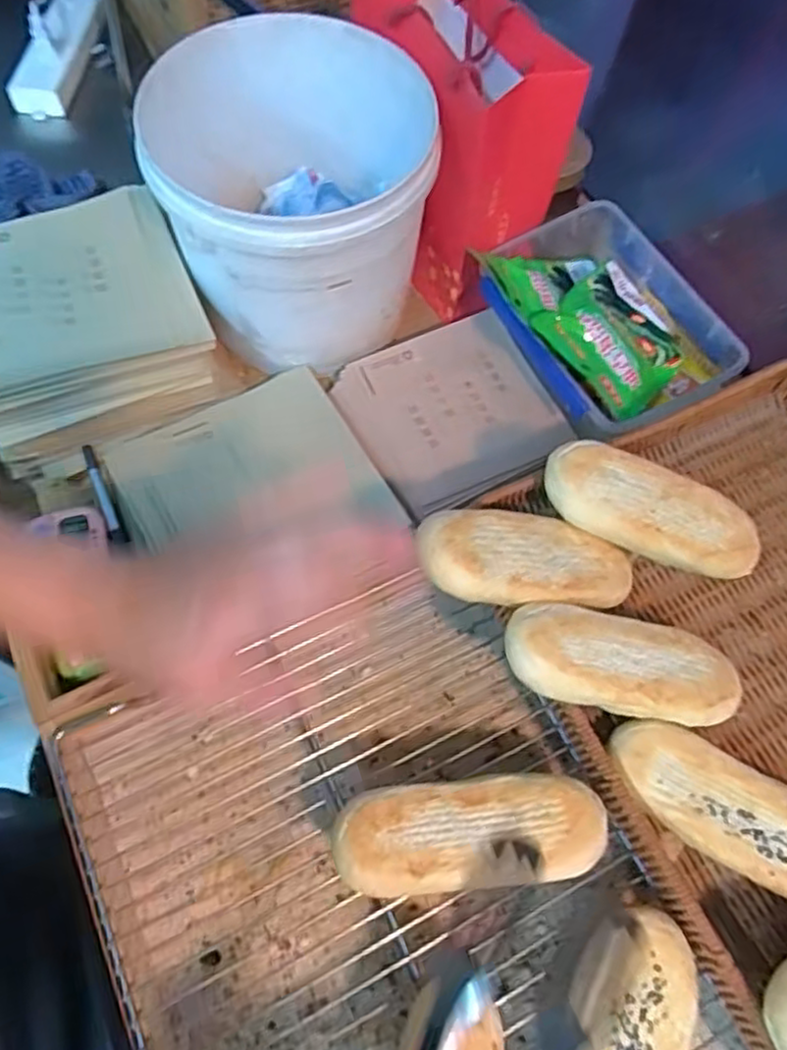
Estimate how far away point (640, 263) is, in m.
0.58
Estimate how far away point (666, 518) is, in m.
0.47
